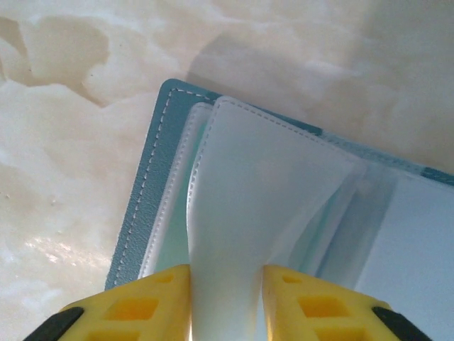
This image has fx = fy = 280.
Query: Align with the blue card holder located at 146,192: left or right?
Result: left
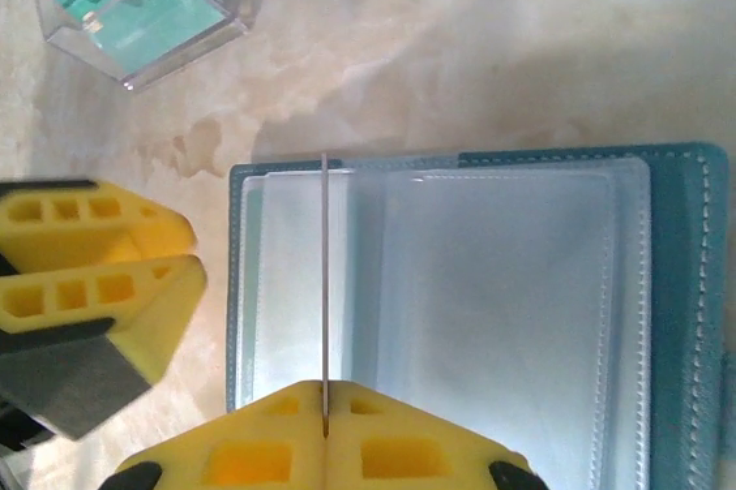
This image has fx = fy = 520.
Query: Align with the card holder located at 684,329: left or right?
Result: right
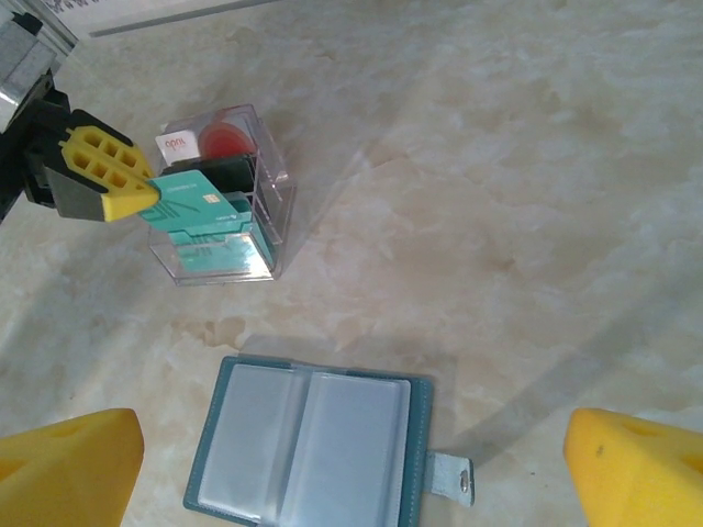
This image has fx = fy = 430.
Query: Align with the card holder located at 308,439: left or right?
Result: left
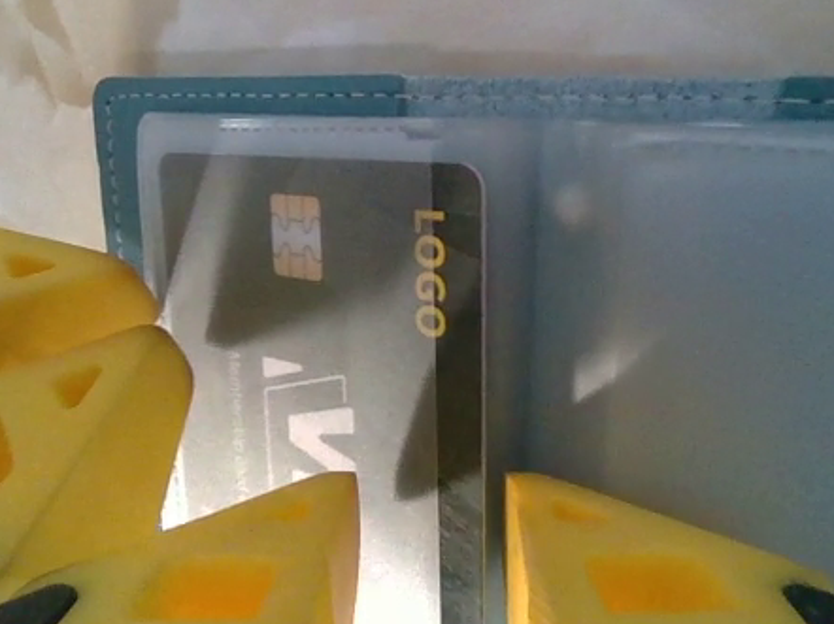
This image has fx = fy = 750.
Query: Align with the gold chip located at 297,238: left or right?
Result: left
